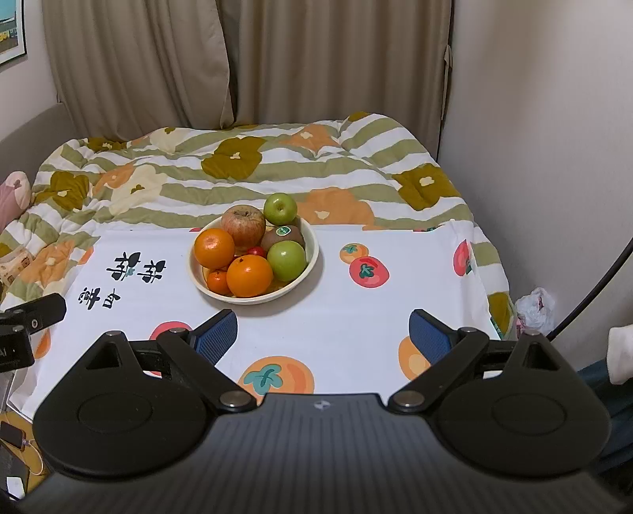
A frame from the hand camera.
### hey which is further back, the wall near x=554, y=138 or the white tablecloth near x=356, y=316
wall

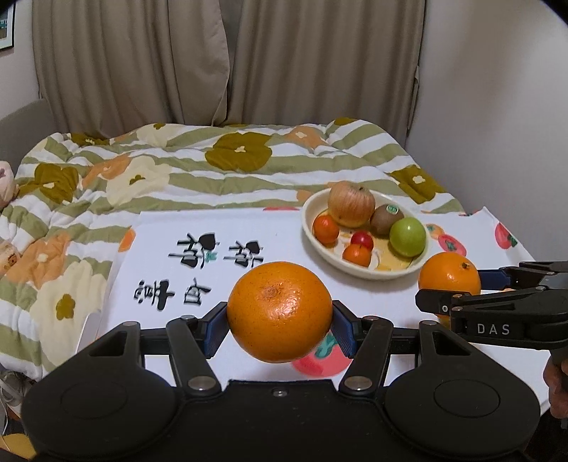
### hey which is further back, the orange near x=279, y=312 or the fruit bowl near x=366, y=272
fruit bowl

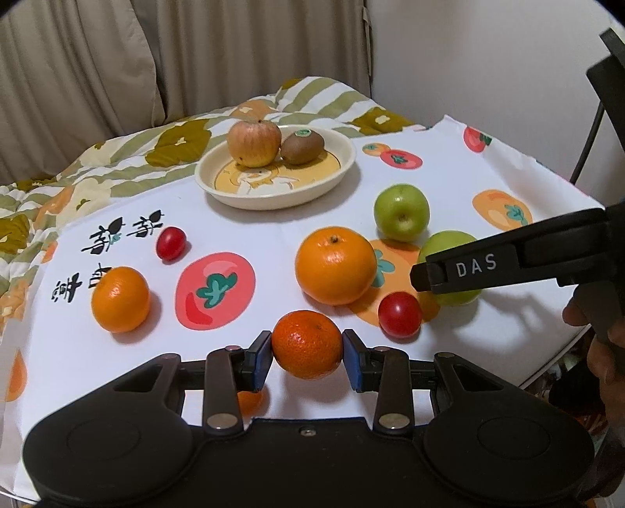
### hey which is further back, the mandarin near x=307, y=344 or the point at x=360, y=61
point at x=360, y=61

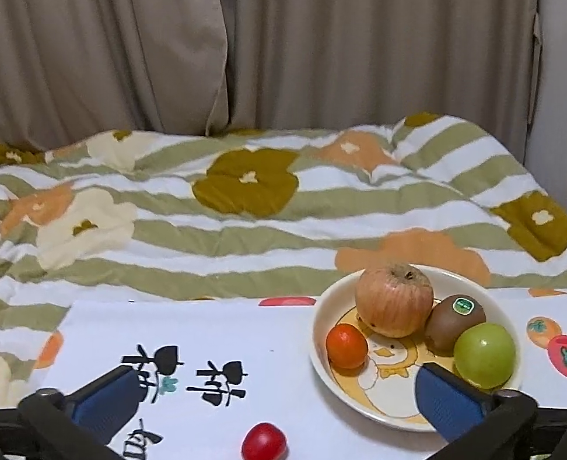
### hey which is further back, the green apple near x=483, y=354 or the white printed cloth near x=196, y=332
white printed cloth

